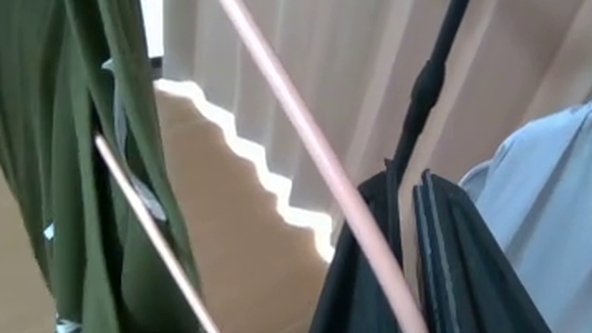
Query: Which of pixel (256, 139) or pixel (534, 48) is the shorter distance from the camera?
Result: The closer one is pixel (534, 48).
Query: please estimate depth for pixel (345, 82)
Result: It's 113.4cm away.
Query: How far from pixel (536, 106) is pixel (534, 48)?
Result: Looks like 9.2cm.
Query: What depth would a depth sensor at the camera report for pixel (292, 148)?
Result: It's 139.8cm away.
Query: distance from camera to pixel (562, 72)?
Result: 75.0cm, roughly.
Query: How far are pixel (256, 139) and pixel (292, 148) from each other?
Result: Roughly 14.7cm in a straight line.
